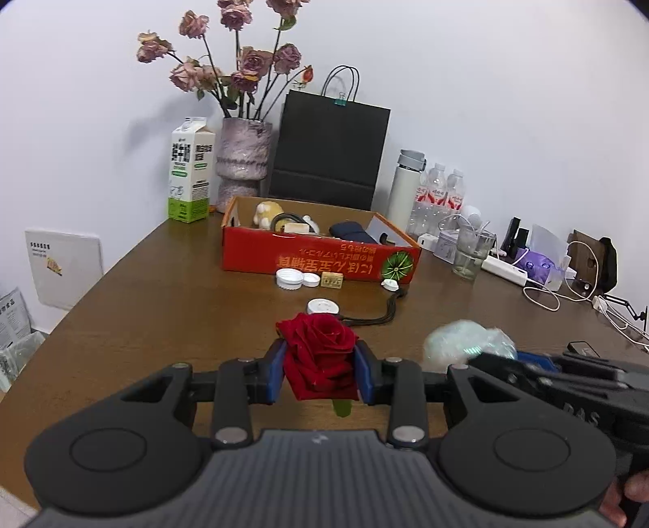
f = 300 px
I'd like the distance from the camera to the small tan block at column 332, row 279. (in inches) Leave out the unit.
18.3
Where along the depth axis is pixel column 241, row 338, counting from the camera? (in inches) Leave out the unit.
12.6
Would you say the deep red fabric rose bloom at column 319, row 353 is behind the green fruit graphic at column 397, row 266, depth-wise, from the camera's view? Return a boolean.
False
